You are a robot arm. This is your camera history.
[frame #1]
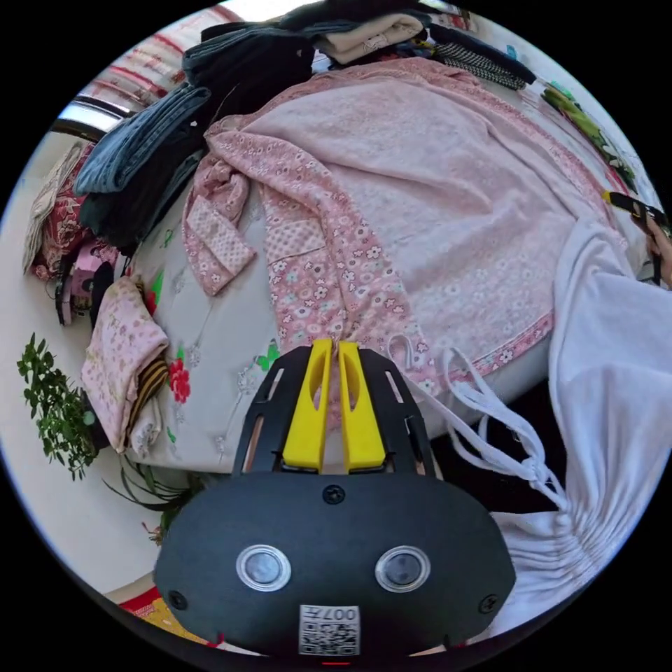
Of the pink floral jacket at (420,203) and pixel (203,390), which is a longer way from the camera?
pixel (203,390)
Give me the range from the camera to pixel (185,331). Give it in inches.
about 11.2 in
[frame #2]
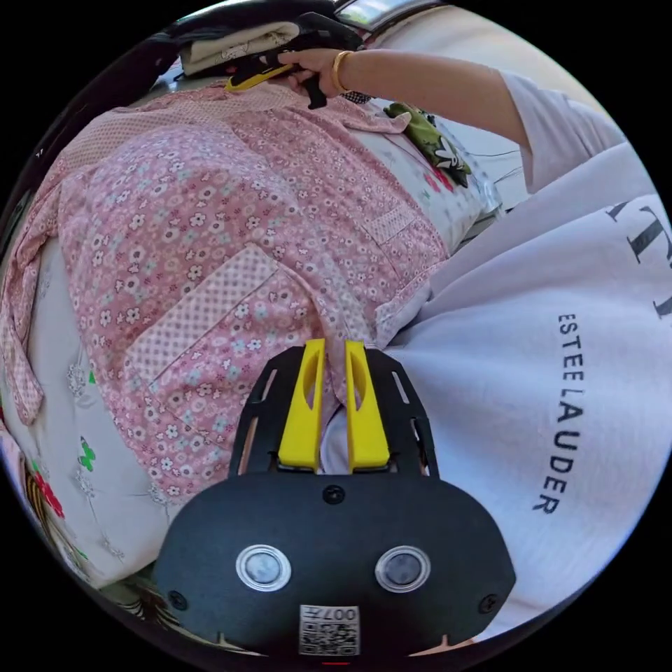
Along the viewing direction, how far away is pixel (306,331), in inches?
about 7.2 in
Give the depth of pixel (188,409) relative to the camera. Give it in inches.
about 5.0 in
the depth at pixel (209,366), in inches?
about 5.5 in
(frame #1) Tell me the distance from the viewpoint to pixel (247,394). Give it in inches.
about 9.4 in
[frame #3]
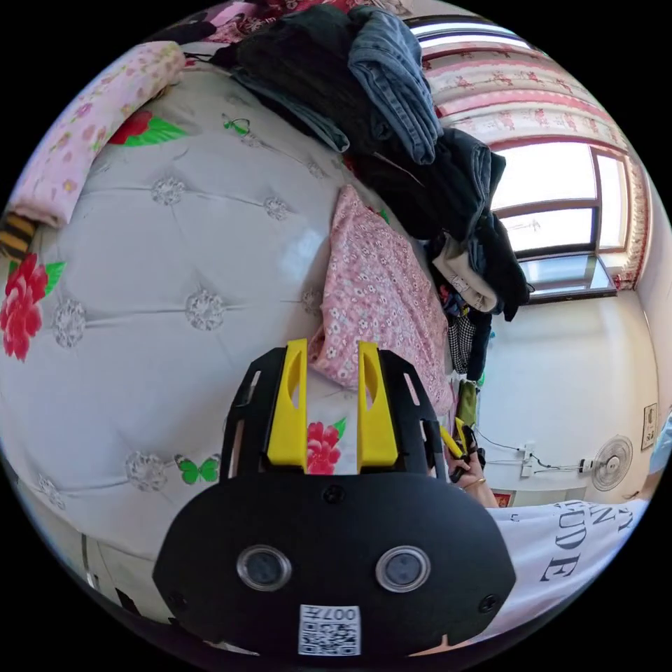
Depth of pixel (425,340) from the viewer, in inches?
about 18.2 in
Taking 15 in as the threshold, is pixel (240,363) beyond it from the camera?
no
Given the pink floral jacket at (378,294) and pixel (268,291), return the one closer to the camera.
pixel (268,291)
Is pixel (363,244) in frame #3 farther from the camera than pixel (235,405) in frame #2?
yes
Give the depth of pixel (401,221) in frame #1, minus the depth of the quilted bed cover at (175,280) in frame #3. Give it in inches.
2.1 in
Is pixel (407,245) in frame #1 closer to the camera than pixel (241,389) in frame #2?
no
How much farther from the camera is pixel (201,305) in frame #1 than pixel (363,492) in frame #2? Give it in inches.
8.8 in
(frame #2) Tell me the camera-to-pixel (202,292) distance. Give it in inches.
about 5.7 in
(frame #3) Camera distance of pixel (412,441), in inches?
about 2.6 in
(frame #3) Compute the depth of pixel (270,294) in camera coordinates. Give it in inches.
about 7.7 in
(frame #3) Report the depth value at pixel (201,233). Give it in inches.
about 5.6 in
